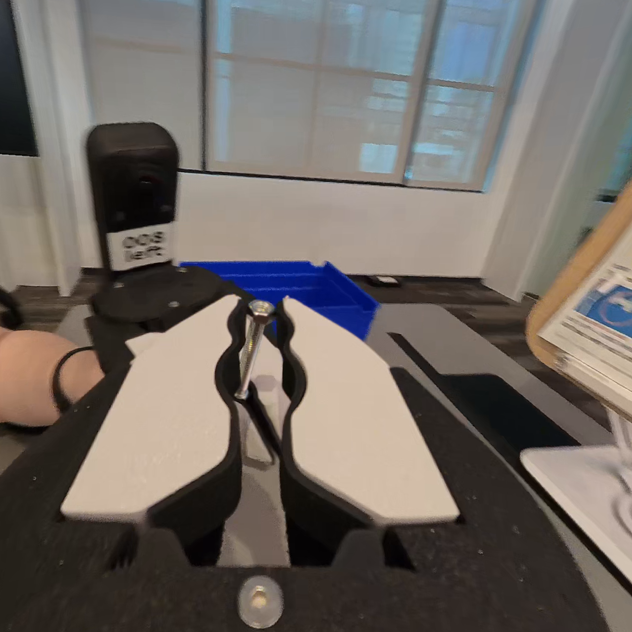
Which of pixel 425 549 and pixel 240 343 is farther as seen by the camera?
pixel 240 343

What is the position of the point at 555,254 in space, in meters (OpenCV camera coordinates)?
(1.873, -0.478, 3.445)

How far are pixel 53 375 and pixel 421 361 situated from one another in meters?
0.53

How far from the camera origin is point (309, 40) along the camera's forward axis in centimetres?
261.9

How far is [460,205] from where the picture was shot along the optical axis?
338.1 centimetres

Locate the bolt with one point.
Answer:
(251, 349)

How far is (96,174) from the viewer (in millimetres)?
174

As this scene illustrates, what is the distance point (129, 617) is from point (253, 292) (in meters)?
0.69

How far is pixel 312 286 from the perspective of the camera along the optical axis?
0.76 m

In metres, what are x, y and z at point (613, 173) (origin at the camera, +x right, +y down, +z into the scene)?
(2.472, -1.203, 3.754)

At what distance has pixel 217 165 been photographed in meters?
2.74

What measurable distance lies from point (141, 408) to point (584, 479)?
0.53m

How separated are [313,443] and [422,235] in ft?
11.45

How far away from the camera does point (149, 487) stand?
6.1 cm

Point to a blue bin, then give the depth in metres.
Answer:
(321, 290), 0.761 metres

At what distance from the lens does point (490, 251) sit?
3.66 m

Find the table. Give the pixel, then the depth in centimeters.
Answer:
(446, 329), 79.3 centimeters

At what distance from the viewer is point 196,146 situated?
8.658ft
